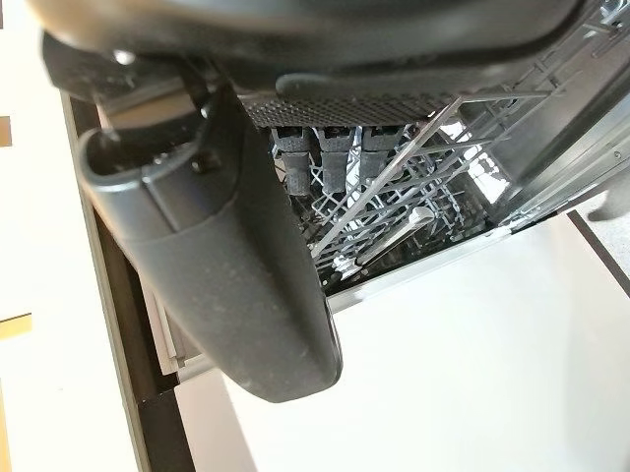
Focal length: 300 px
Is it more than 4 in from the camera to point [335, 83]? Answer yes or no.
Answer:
no
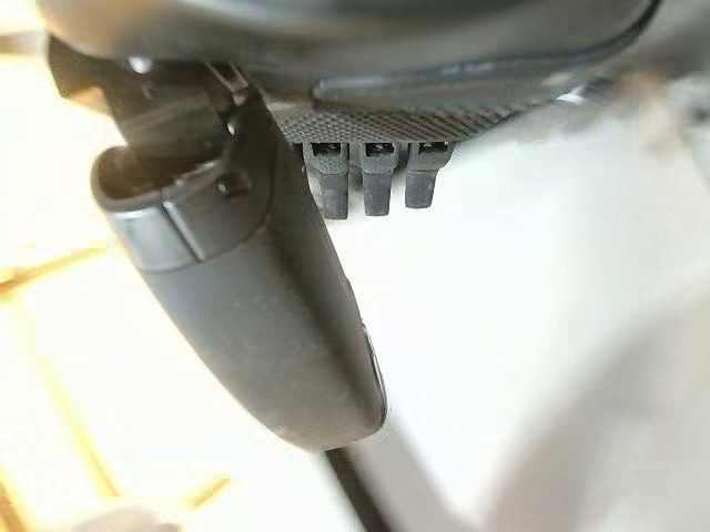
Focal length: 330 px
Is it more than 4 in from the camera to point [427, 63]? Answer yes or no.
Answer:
no
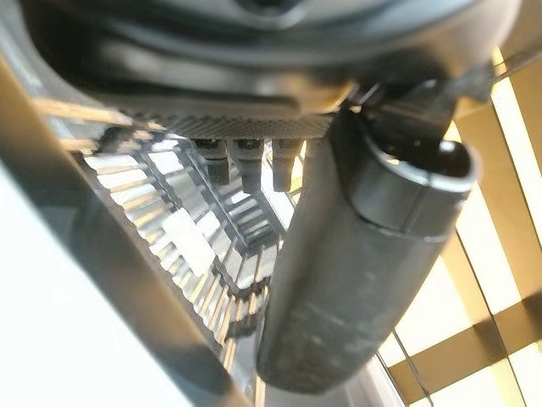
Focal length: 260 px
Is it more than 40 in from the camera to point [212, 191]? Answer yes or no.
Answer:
no
